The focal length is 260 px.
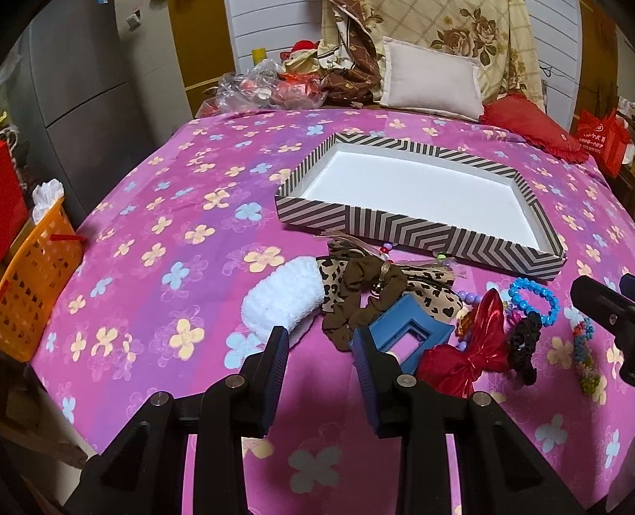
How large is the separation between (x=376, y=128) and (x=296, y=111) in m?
0.305

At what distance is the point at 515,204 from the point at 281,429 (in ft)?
1.379

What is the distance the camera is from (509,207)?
29.5 cm

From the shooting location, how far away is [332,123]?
549mm

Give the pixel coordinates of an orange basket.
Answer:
[27,288]

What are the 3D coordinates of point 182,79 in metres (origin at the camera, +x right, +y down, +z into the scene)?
(-0.746, -0.994, 1.002)

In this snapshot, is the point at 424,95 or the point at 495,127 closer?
the point at 495,127

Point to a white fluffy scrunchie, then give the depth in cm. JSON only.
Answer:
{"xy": [284, 300], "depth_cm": 18.2}

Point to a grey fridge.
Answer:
[94, 93]

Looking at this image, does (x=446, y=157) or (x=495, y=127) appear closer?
(x=446, y=157)

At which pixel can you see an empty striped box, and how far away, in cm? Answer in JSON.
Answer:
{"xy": [350, 221], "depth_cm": 24.8}

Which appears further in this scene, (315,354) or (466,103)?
(466,103)

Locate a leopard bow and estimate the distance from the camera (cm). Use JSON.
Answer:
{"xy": [428, 291], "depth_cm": 18.9}

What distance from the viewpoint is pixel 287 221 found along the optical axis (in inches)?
10.98

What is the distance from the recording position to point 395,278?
200 millimetres

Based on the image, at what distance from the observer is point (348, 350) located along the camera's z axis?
19.1 centimetres

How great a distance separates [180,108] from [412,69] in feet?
4.160

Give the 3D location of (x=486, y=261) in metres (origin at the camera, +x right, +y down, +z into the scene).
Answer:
(0.170, 0.002, 0.216)

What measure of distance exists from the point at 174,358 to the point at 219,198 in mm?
248

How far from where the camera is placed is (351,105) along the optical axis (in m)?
0.798

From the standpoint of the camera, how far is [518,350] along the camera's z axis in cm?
13.7

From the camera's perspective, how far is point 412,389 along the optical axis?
0.230 ft

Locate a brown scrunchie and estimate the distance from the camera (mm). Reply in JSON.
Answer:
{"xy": [363, 296], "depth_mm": 220}
